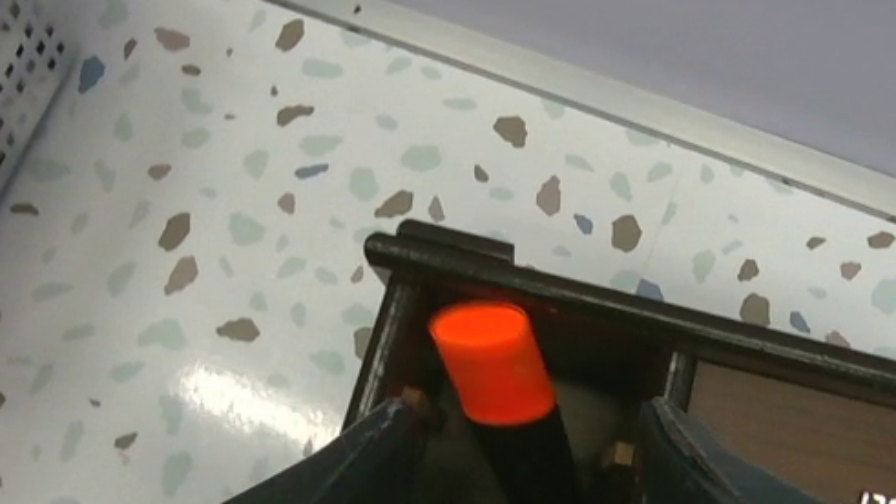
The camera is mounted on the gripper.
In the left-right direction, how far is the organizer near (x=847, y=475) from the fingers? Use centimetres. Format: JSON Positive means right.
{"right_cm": 8.3}
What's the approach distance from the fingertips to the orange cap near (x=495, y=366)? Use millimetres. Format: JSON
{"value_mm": 29}
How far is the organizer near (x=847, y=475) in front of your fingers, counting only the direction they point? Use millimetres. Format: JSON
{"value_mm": 7}
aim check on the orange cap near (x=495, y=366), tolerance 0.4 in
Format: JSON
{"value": false}
